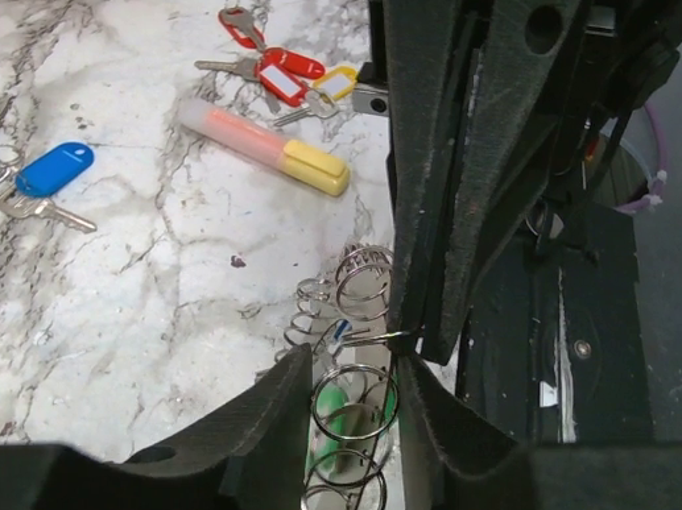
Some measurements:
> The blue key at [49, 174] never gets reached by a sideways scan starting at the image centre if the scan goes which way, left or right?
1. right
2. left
1.
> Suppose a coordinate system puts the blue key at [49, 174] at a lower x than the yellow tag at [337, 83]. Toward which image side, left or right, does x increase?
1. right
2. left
1.
